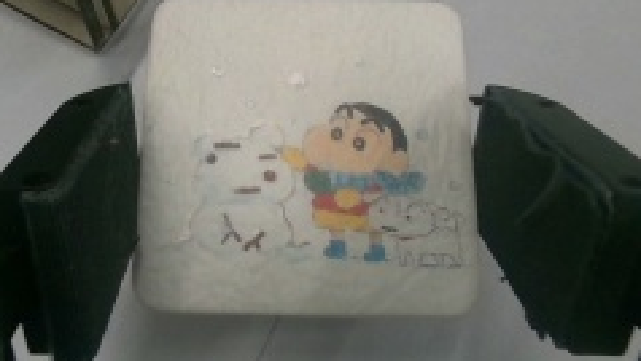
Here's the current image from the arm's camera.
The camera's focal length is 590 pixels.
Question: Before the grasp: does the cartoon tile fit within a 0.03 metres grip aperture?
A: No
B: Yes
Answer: A

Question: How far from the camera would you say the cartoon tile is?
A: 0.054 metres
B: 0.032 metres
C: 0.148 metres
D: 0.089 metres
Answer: D

